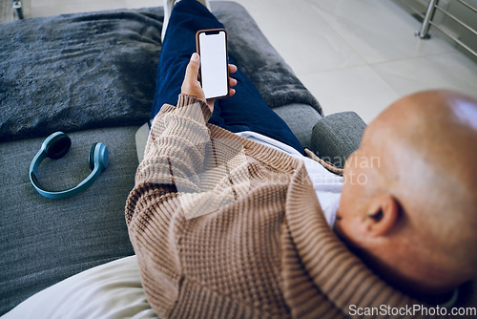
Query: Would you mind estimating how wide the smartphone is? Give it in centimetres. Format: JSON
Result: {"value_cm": 6.1}
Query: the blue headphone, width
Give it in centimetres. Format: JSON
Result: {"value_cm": 16.0}
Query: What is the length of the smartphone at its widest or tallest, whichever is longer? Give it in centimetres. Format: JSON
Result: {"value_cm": 15.1}
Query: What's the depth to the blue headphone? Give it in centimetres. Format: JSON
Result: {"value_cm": 102.6}
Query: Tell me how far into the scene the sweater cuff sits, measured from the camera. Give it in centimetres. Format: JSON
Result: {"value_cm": 95.6}
